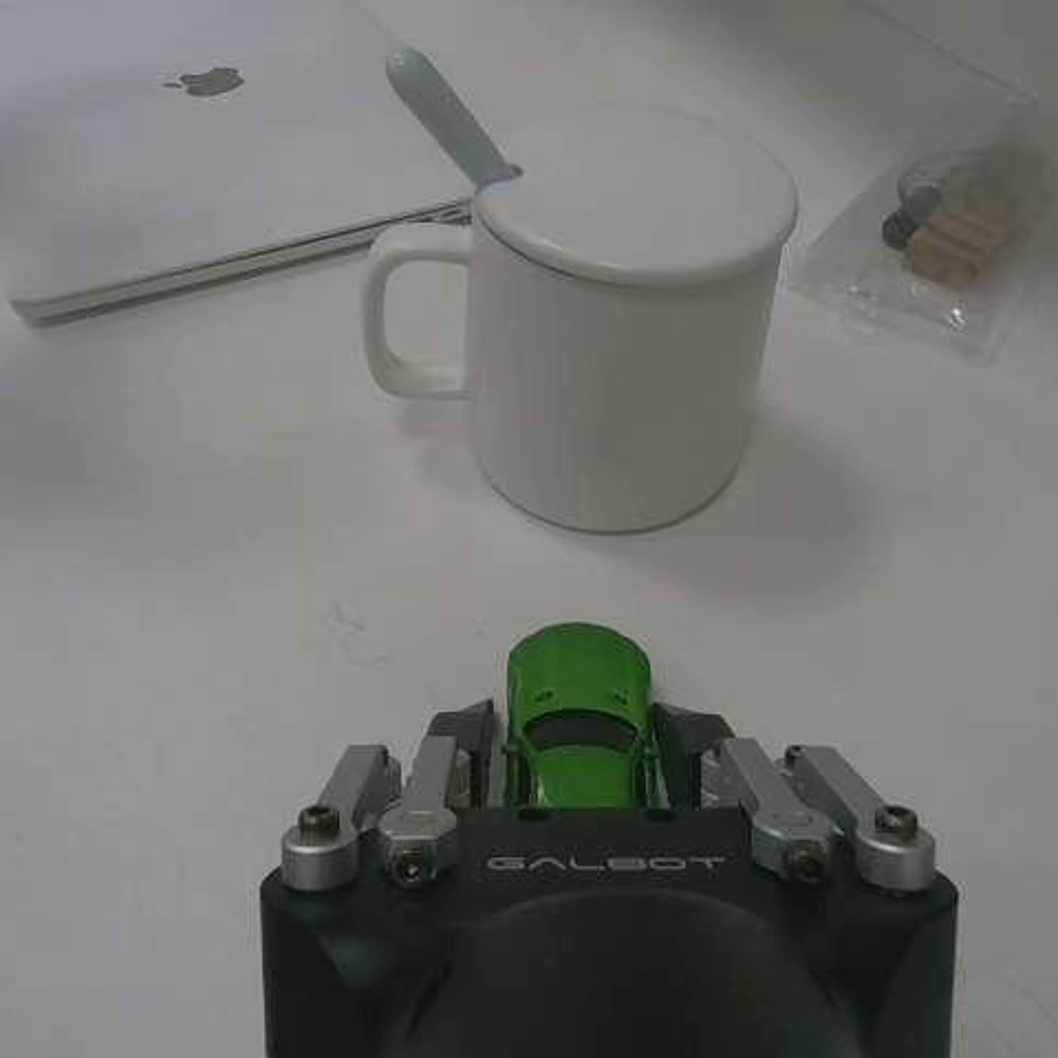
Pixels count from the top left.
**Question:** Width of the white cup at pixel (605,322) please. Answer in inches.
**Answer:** around 4.4 inches

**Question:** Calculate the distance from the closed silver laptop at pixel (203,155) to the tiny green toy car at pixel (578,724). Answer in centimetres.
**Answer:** around 33.1 centimetres

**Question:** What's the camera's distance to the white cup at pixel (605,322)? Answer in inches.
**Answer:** around 8.3 inches

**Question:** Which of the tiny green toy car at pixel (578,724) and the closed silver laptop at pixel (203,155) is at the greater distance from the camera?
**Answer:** the closed silver laptop

